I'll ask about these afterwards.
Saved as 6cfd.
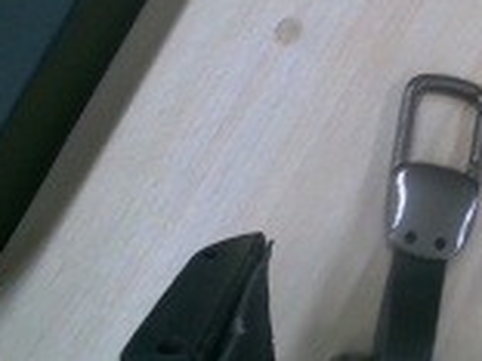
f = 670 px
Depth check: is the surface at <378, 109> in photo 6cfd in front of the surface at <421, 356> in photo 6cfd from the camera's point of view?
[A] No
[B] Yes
A
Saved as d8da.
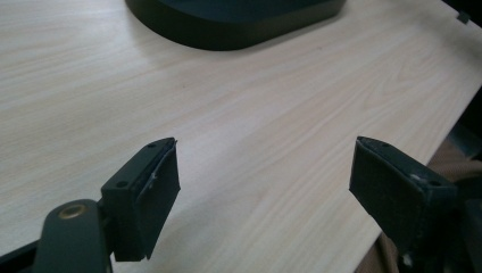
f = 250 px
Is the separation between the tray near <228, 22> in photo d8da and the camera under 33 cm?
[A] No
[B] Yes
B
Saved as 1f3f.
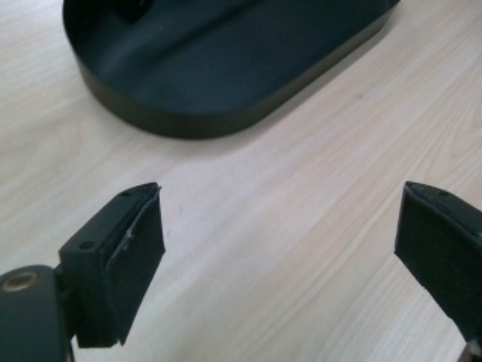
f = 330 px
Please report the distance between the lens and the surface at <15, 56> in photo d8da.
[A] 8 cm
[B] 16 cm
B
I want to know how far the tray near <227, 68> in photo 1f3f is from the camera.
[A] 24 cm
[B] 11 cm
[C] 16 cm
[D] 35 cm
A
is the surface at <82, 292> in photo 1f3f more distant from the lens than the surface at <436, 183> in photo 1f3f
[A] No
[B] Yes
A
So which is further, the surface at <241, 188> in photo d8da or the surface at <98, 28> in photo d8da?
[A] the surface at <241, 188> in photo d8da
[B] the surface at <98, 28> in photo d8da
B
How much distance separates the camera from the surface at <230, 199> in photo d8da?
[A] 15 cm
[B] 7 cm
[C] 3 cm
A
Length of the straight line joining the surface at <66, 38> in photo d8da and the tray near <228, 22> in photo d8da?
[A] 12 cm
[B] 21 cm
A
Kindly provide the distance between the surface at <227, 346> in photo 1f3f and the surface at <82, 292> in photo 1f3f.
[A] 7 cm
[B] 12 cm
B
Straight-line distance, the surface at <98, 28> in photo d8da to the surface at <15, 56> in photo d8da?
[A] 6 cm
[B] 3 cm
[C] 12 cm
A
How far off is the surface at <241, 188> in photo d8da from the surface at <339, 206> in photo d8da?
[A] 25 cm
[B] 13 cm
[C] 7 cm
C
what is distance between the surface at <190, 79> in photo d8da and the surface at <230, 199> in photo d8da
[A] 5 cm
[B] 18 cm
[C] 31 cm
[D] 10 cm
D
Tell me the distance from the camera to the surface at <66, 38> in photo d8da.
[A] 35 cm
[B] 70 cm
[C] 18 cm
C
